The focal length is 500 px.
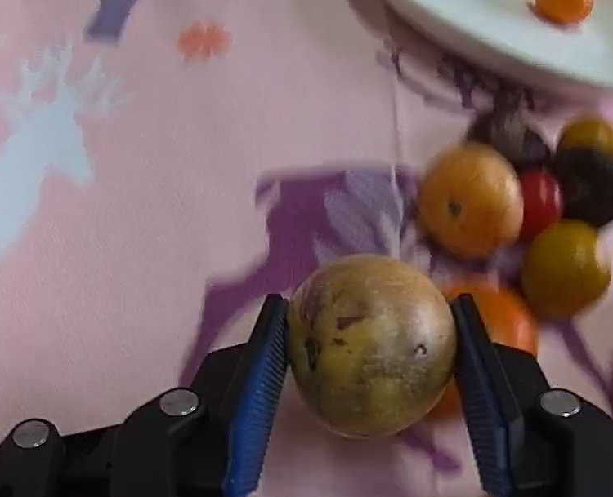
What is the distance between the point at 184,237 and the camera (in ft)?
0.620

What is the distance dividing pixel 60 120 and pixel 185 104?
0.203 ft

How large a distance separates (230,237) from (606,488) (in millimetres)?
159

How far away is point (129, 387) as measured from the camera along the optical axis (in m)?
0.153

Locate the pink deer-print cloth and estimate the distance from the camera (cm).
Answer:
(7,300), 15.9 cm

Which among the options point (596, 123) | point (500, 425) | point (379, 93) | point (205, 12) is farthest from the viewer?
point (205, 12)

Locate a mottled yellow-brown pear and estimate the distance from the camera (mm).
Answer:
(370, 344), 96 mm

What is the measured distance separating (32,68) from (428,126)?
0.212 m

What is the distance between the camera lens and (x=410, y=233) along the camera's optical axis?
0.203m

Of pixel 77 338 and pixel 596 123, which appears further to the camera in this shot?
pixel 596 123

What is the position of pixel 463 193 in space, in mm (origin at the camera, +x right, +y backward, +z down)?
(58, -178, -20)

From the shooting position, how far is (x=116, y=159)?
205 millimetres

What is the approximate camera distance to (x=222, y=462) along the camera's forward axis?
71 millimetres

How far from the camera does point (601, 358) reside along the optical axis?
178 millimetres

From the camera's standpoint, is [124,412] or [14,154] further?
[14,154]

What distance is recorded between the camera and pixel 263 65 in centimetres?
25.1

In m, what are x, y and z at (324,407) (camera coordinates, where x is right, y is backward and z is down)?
(0.003, -0.101, 0.033)

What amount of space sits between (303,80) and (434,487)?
0.648 ft

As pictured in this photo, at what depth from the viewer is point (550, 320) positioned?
187mm
